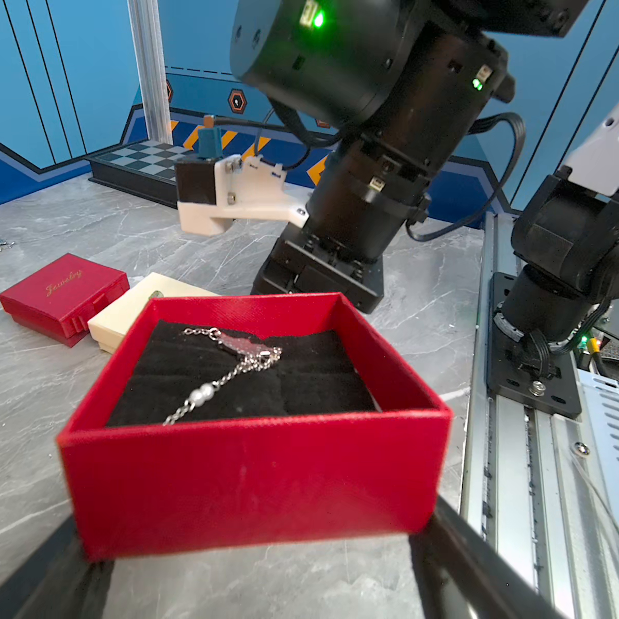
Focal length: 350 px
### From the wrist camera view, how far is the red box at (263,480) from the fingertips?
approx. 3.5 centimetres

